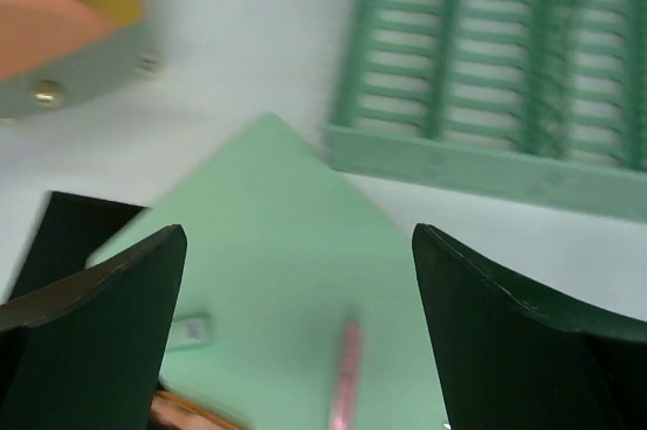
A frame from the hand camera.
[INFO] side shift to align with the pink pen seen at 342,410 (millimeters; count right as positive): 32
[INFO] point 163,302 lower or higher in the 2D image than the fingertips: lower
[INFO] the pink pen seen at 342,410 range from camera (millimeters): 336
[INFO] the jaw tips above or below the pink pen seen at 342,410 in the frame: above
